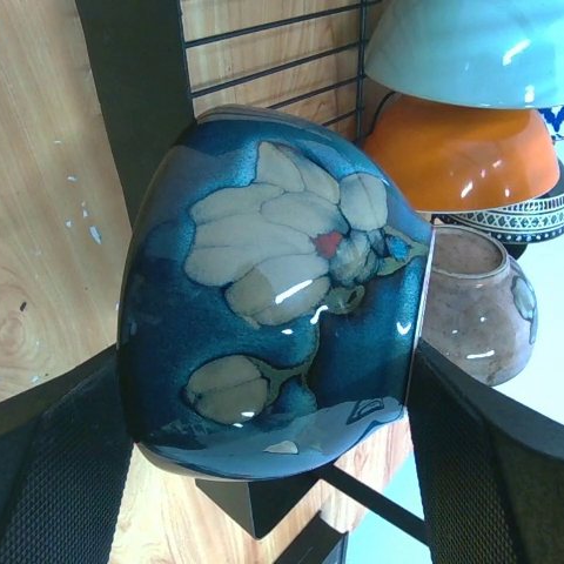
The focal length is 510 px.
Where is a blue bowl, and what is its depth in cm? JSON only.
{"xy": [276, 273], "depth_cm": 11.4}
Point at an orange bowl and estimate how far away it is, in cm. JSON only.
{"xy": [467, 158], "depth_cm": 25.8}
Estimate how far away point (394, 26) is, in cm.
24.8
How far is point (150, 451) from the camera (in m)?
0.127
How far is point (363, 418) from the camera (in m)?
0.130
